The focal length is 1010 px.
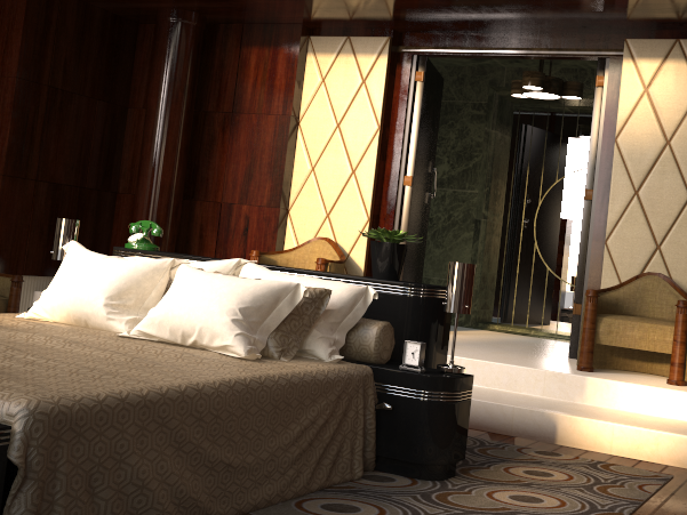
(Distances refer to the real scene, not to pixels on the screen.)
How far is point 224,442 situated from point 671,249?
353 centimetres

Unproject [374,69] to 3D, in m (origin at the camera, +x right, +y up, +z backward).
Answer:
(0.20, 1.21, -6.42)

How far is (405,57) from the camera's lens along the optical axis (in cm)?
647

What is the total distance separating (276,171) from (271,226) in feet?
1.18

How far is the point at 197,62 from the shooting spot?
22.0ft

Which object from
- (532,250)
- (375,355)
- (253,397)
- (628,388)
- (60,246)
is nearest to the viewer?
(253,397)

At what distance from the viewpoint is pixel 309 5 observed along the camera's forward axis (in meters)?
6.04

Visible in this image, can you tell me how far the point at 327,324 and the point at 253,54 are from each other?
3.59m

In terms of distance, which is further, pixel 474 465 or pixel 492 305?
pixel 492 305

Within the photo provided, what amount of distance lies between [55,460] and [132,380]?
366 millimetres

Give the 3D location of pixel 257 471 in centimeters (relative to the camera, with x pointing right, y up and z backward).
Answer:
(-24, -60, -290)

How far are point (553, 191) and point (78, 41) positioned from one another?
12.1 ft

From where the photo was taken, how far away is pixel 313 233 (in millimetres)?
6561

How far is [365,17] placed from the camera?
6.19m

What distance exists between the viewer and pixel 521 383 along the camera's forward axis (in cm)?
512

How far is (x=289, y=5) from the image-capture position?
20.0 feet

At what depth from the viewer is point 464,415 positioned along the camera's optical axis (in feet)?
11.8

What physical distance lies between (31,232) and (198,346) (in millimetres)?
3546

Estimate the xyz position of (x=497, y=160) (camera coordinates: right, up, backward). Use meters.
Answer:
(1.22, 0.77, -7.95)

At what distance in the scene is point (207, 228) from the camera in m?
6.83

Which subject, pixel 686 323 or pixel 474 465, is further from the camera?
pixel 686 323

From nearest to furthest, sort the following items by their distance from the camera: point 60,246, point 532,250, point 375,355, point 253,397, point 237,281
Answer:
point 253,397 → point 237,281 → point 375,355 → point 60,246 → point 532,250

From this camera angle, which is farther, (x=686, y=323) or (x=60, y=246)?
(x=686, y=323)
